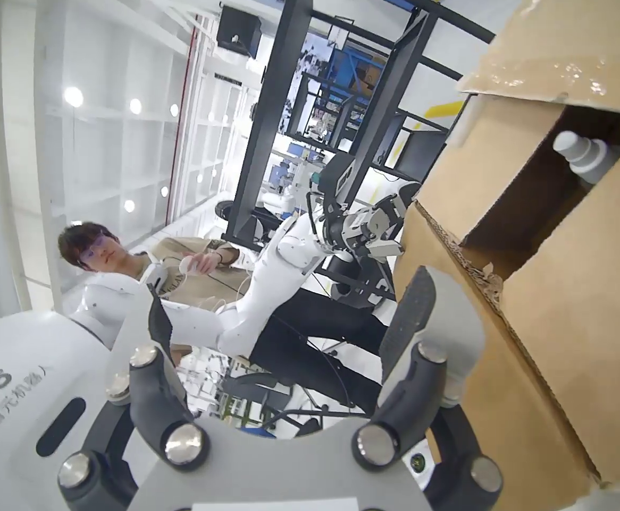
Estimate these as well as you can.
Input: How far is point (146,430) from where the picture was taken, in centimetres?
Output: Approximately 6cm.
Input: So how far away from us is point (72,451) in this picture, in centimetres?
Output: I'd say 25cm.
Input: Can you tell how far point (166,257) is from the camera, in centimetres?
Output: 101cm or so.
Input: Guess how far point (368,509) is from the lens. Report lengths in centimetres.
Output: Close to 5cm.
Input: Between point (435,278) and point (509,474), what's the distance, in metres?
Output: ~0.12m
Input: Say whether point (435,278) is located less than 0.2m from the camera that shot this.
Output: Yes.
